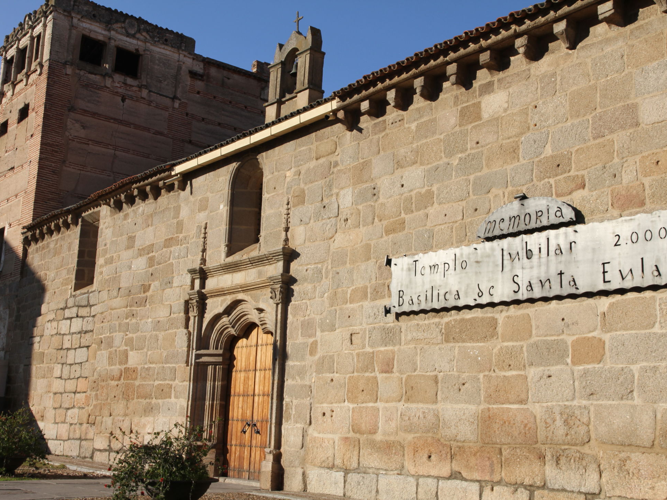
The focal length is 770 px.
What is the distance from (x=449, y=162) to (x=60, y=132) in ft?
40.1

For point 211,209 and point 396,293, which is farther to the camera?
point 211,209

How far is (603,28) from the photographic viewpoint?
7069 mm

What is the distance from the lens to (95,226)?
50.2 ft

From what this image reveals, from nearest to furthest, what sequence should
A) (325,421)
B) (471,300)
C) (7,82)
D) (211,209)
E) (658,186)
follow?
(658,186) → (471,300) → (325,421) → (211,209) → (7,82)

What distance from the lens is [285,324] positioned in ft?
32.5

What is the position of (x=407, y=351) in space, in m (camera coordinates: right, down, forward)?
(0.78, 1.07, 8.15)

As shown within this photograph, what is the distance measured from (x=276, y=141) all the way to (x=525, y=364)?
523 centimetres

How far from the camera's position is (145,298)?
1266cm

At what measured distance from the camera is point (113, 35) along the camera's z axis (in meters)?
19.0

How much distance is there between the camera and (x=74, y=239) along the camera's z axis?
1529cm

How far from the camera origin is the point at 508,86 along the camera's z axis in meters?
7.82

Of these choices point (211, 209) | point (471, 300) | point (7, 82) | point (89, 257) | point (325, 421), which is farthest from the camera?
point (7, 82)

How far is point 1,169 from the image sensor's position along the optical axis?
19031 mm

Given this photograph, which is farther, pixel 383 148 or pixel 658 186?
pixel 383 148

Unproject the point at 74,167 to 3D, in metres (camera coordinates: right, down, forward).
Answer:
(-5.94, -1.89, 17.72)

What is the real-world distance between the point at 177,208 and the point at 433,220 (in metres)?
5.57

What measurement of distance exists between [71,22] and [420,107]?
12.7m

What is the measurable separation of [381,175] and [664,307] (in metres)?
3.81

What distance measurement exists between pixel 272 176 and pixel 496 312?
14.5 feet

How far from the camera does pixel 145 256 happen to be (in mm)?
12955

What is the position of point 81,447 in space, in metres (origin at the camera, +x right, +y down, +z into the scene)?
(-4.41, 3.46, 13.51)

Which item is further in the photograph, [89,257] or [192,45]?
[192,45]
